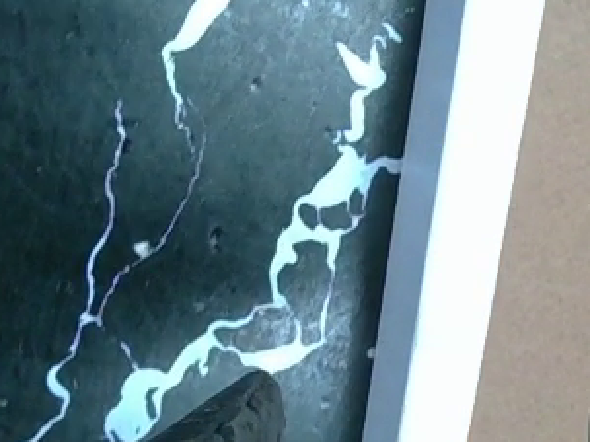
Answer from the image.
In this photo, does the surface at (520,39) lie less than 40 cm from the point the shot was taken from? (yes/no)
yes
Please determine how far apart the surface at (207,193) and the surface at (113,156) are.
2.1 cm
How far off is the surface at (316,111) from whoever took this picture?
19.9 cm
